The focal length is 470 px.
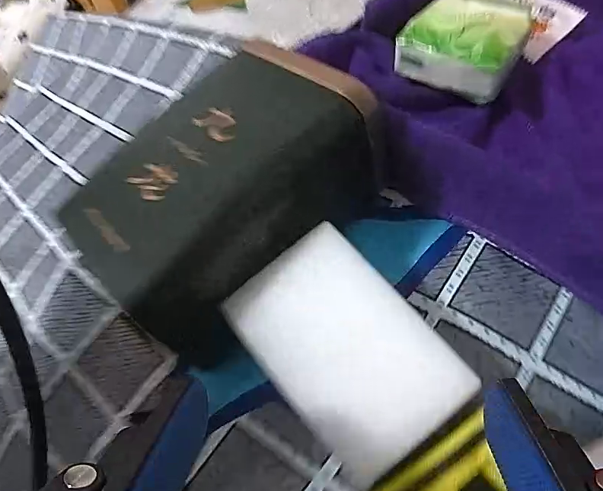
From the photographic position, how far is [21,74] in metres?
0.39

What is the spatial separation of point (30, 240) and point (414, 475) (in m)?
0.25

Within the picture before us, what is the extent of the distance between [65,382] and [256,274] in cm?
11.5

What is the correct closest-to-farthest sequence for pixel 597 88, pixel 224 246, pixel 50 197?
1. pixel 224 246
2. pixel 597 88
3. pixel 50 197

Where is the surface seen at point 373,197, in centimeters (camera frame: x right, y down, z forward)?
(3.2, -2.1, 20.6)

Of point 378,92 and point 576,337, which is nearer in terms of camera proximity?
point 576,337

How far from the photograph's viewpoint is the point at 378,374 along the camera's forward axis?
13.9cm

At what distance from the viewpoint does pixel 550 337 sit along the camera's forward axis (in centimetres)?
16.0

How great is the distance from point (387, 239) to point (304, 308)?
0.202ft

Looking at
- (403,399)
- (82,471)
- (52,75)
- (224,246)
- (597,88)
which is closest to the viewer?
(82,471)

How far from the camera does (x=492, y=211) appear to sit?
17.2 centimetres

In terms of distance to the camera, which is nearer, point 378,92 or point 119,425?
point 119,425

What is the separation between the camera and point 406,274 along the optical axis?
18.8 cm

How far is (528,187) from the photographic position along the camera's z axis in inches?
5.98

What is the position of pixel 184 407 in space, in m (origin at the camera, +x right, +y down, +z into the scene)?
(-0.026, 0.035, 0.097)

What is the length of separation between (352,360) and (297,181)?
0.06 meters

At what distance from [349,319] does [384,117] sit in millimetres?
81

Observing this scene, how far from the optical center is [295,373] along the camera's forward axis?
146 millimetres

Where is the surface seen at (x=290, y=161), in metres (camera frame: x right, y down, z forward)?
(-0.004, -0.029, 0.159)

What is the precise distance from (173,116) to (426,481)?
0.539ft

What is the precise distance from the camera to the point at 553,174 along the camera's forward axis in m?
0.18

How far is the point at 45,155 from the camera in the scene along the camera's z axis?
300 mm

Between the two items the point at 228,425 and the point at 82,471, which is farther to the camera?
the point at 228,425
